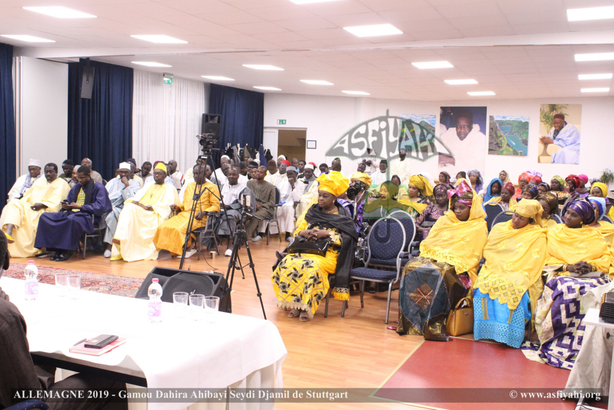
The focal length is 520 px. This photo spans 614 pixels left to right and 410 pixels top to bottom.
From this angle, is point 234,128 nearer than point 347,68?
No

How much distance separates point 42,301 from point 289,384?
161 centimetres

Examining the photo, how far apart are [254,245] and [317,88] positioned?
600 cm

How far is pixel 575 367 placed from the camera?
10.6ft

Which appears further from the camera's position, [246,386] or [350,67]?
[350,67]

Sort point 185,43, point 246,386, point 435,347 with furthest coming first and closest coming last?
point 185,43, point 435,347, point 246,386

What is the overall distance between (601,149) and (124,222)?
1161 cm

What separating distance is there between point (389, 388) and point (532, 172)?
753 cm

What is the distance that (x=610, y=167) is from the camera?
13.1 meters

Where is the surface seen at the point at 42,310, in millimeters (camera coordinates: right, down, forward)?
(-1312, 523, 2586)

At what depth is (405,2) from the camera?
5484 mm

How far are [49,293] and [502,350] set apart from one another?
3.38 m

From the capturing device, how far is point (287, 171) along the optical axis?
10.1 meters

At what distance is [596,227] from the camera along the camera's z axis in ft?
14.3

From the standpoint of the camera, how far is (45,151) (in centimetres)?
963

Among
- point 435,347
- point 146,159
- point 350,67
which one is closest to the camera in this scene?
point 435,347

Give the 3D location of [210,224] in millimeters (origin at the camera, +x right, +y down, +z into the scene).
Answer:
(-1471, 295, 7906)

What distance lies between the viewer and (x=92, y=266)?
272 inches

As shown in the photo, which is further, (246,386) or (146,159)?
(146,159)

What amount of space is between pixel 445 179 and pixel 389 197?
2.41 metres

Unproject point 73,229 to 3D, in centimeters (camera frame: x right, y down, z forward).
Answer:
(-322, 33, 721)

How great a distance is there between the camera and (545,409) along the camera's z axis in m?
3.21

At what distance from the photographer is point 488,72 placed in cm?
966
